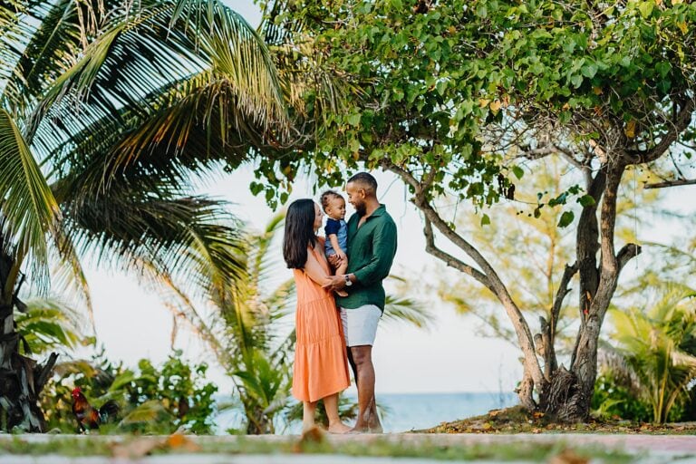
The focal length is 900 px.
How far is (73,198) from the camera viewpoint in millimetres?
9078

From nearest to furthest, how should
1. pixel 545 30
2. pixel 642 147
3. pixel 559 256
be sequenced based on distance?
pixel 545 30, pixel 642 147, pixel 559 256

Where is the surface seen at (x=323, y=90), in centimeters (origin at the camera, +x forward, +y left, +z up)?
(896, 25, 141)

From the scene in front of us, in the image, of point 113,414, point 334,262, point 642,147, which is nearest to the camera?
point 334,262

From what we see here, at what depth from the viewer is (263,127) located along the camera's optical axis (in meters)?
9.77

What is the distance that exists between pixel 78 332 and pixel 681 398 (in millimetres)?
10040

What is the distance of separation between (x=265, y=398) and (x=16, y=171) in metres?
7.06

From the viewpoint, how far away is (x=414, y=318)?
14672 millimetres

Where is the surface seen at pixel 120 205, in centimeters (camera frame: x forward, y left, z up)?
(938, 236, 28)

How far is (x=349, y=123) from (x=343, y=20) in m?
1.40

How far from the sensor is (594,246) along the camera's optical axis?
11.1m

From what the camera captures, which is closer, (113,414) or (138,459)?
(138,459)

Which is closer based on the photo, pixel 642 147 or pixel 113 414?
pixel 113 414

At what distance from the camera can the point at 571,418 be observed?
10164 mm

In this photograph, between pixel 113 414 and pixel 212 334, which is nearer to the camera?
pixel 113 414

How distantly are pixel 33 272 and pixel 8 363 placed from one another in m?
2.05

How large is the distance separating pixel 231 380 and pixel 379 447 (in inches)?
423

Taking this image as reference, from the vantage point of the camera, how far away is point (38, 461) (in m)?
3.29

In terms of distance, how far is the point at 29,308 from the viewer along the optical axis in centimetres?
1442

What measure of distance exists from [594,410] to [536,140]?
625 centimetres

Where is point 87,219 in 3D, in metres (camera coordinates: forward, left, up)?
(9.55, 2.75, 0.13)

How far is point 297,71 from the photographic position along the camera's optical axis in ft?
31.0

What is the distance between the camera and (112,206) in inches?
368
